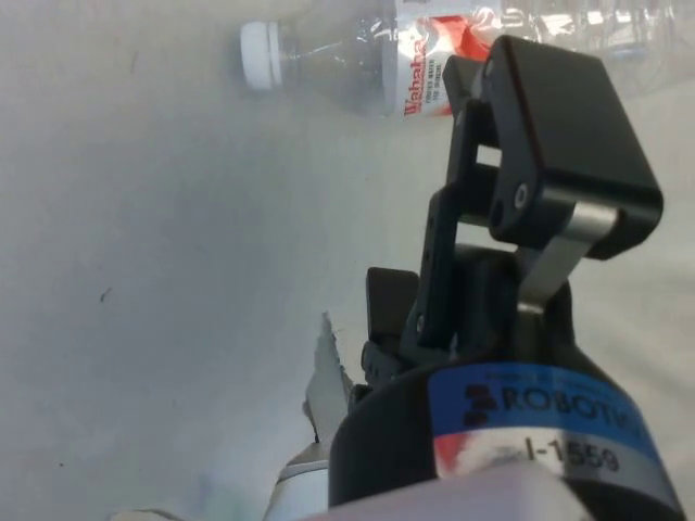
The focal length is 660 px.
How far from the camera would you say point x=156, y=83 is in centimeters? 36.3
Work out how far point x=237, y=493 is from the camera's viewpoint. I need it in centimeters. 62.8
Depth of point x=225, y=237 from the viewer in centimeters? 43.6
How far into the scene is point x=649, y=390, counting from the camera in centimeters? 58.9
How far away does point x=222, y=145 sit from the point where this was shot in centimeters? 39.2
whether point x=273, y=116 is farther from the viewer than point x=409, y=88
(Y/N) Y
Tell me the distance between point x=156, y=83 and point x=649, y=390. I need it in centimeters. 48.1
